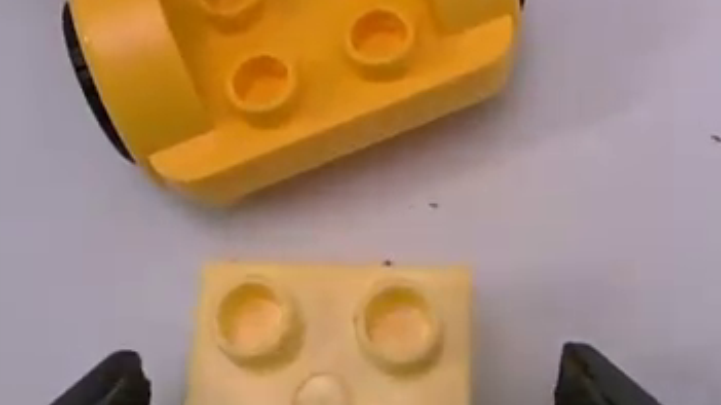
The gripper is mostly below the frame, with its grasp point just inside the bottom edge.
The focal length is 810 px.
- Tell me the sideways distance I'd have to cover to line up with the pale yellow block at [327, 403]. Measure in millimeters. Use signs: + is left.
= 3
